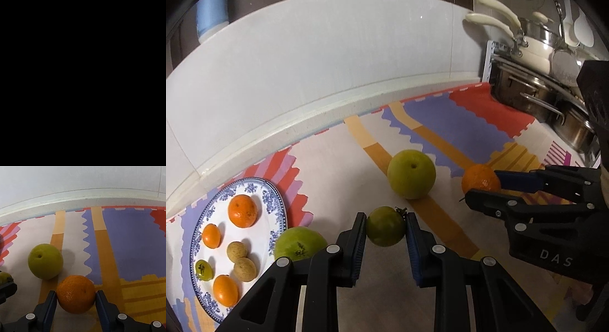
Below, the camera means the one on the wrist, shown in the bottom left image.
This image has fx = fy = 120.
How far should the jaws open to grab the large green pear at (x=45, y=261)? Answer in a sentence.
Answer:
The span of the large green pear at (x=45, y=261) from edge to edge is 5.0 cm.
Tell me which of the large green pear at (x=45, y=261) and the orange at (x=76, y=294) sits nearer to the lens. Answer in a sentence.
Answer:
From the camera's viewpoint, the closer of the large green pear at (x=45, y=261) and the orange at (x=76, y=294) is the orange.
